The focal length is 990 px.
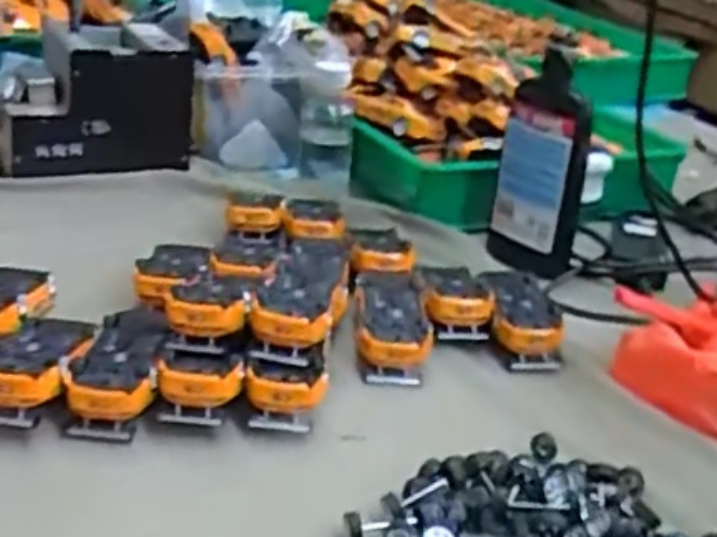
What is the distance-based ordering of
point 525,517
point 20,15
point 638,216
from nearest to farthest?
point 525,517
point 638,216
point 20,15

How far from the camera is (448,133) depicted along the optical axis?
1042 millimetres

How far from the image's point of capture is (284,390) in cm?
64.4

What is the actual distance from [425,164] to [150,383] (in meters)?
0.436

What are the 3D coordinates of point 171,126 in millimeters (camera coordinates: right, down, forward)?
(-200, -152, 1071)

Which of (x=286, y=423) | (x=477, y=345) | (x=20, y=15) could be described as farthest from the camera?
(x=20, y=15)

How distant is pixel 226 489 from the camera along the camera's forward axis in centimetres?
60.0

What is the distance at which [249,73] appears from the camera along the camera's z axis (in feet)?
3.429

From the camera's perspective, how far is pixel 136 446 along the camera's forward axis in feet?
2.079

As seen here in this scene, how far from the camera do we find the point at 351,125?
1.033 metres

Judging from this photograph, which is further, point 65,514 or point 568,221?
point 568,221

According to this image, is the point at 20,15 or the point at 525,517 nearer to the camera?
the point at 525,517

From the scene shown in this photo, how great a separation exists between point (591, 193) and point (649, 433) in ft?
1.249

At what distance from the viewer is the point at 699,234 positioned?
1029 millimetres

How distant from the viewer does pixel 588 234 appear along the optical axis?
1.069m

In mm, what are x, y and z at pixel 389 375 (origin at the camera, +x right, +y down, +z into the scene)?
(23, 80, 737)

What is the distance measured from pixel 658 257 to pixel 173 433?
0.499m

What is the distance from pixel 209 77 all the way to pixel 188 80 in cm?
2.3

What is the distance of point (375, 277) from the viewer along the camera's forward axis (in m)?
0.818

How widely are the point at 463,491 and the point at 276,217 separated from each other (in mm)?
376

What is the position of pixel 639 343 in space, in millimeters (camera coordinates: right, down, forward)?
(210, 56, 730)

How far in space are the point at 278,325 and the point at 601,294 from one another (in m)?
0.366
